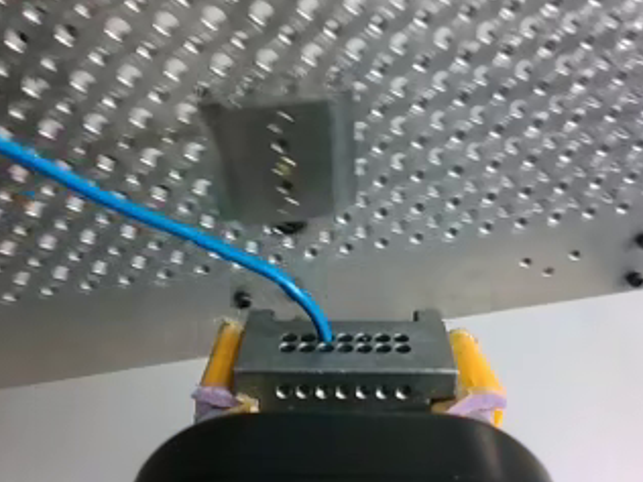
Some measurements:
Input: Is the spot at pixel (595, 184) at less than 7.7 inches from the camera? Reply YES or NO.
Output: NO.
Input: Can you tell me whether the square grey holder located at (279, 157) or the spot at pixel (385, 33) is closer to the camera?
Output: The square grey holder located at (279, 157).
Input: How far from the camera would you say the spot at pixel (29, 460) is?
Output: 17.3 inches.
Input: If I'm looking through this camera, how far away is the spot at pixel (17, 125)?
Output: 11.0 inches.
